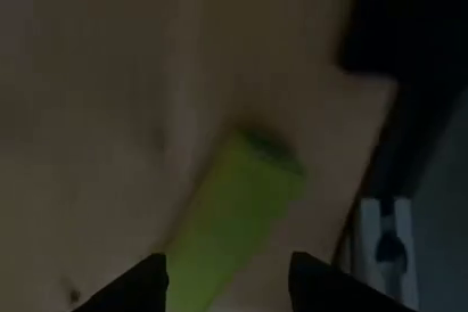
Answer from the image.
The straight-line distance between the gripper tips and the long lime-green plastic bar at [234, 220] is 2.3 centimetres.
